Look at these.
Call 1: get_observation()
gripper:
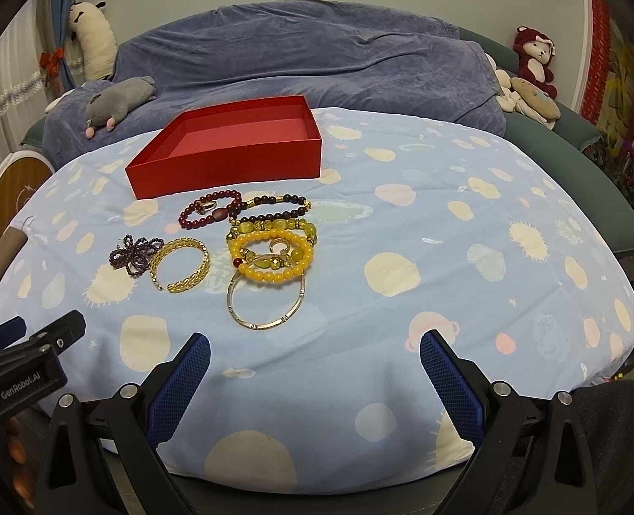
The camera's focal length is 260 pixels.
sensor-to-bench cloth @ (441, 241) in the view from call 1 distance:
22.7cm
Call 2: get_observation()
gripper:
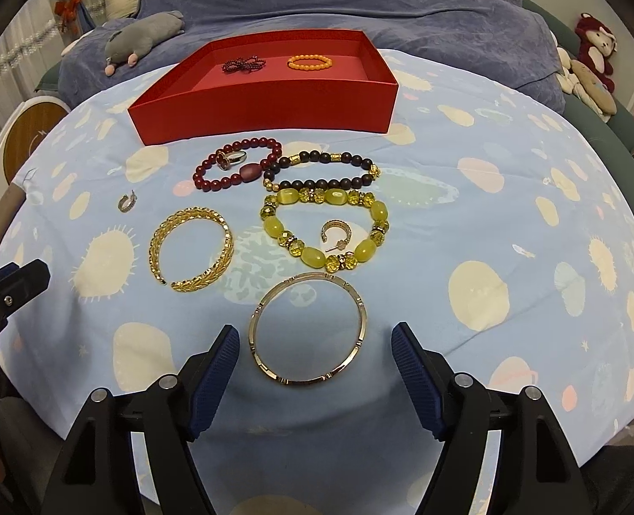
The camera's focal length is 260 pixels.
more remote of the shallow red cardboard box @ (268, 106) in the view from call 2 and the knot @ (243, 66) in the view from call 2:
The knot
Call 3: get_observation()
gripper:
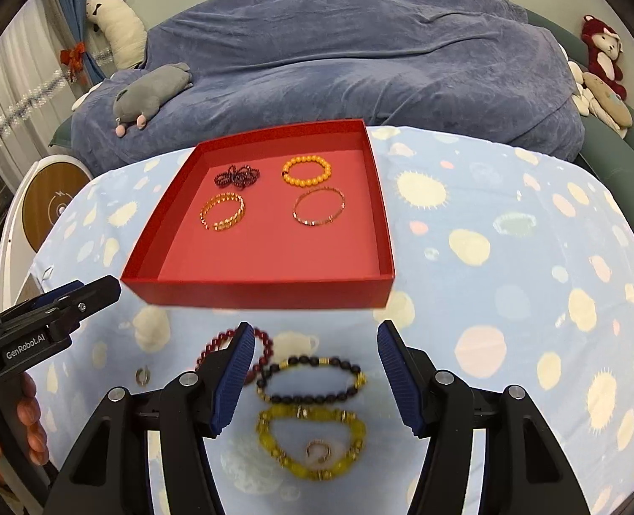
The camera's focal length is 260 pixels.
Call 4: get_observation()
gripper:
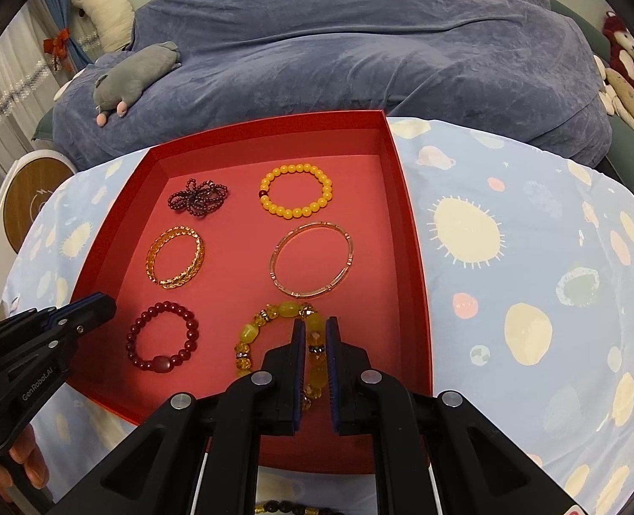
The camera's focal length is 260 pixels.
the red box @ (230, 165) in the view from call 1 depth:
26.9cm
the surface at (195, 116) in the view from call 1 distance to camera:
41.2cm
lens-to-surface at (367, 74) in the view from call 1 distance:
102.5cm
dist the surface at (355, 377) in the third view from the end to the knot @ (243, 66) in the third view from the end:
39.7cm
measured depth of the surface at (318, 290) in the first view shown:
19.1cm
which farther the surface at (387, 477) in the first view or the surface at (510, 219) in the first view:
The surface at (510, 219) in the first view
